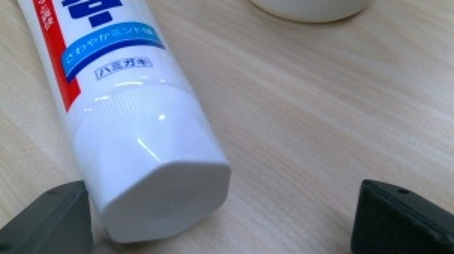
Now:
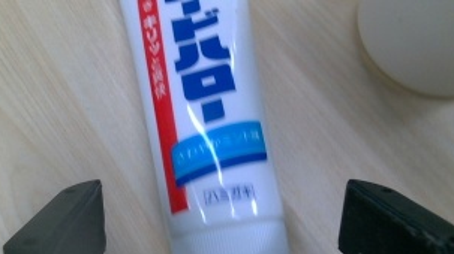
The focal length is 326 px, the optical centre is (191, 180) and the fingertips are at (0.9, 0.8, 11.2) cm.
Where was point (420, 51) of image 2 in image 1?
out of view
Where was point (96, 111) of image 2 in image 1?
[0, 92]
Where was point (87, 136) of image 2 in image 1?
out of view
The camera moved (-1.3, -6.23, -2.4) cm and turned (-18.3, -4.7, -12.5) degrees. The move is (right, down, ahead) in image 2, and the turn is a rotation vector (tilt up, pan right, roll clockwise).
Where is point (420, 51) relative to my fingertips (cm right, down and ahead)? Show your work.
Same point in image 1: out of view, so can't triangulate
Estimated depth ≈ 12.2 cm
Right of the camera = (x - centre x) · depth / focal length = (420 - 191) · 12.2 / 326 = 8.6 cm
Down from the camera = (y - centre y) · depth / focal length = (51 - 180) · 12.2 / 326 = -4.8 cm
Offset = (right, down, depth) - fingertips = (8.6, -4.8, 12.2) - (0.9, 0.8, 11.2) = (7.7, -5.6, 1.0) cm
Would the fingertips close on that exact spot? no
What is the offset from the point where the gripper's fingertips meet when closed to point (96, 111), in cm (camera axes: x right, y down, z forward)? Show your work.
Same point in image 1: (0, 92)
Lens distortion: small
Corrected for the turn = (0, 92) rotated by (18.3, 4.7, 12.5) degrees = (43, -72)
Parallax in y = -72 - 111 = -183 px
Pixels from centre = -72 - 180 = -252 px
Depth = (focal length · move down - pixels from centre · move ahead) / parallax = (326 · (-6.23) - (-252) · (-2.4)) / (-183) = (-2030.98 - 604.8) / (-183) = -2635.78 / (-183) = 14.4 cm
Right of the camera = (x - centre x) · depth / focal length = (96 - 191) · 14.4 / 326 = -4.2 cm
Down from the camera = (y - centre y) · depth / focal length = (111 - 180) · 14.4 / 326 = -3.0 cm
Offset = (right, down, depth) - fingertips = (-4.2, -3.0, 14.4) - (0.9, 0.8, 11.2) = (-5.1, -3.8, 3.2) cm
Would the fingertips close on that exact spot? no
